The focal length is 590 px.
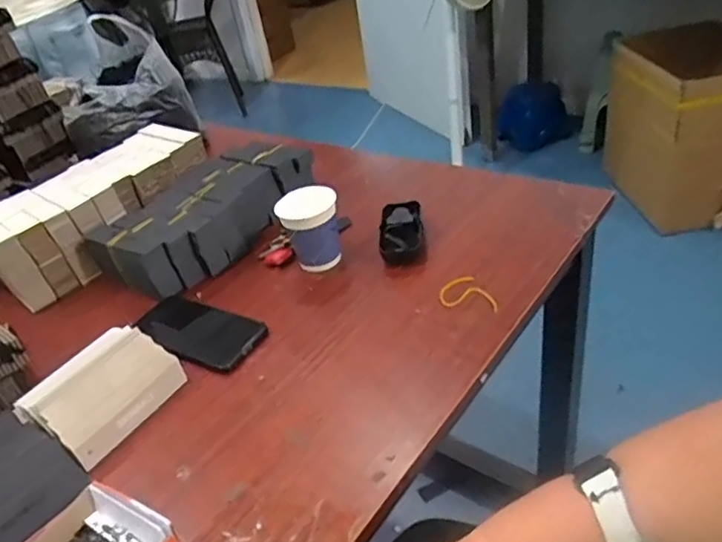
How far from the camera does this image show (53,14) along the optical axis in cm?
167.3

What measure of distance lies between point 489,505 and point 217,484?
2.944 feet

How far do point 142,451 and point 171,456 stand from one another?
35 mm

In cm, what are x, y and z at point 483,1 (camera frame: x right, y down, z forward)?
(38.5, -84.9, 187.1)

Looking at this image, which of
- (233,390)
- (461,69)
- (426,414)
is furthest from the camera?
(461,69)

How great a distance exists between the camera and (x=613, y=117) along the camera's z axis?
7.231 ft

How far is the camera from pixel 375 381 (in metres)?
0.588

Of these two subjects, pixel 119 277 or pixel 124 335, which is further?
pixel 119 277

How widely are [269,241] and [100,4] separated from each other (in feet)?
5.885

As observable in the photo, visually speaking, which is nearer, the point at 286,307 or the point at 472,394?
the point at 472,394

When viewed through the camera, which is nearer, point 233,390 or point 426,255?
point 233,390

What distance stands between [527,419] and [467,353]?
0.852m

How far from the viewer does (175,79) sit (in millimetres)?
1027

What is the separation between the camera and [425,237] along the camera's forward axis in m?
0.756

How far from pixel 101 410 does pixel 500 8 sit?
243.9cm

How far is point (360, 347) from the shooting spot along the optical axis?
629 millimetres

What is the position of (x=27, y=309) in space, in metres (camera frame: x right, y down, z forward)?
(-0.447, 0.052, 0.796)

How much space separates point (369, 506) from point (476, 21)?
1.986 meters

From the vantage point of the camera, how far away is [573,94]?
248.9 cm

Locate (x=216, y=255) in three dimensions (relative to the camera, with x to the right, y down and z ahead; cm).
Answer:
(-18.9, -2.1, 77.6)

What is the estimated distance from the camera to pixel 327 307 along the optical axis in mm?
698

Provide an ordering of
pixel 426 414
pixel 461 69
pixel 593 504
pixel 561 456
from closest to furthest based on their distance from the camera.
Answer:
pixel 593 504
pixel 426 414
pixel 561 456
pixel 461 69

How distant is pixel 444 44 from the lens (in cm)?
211.5
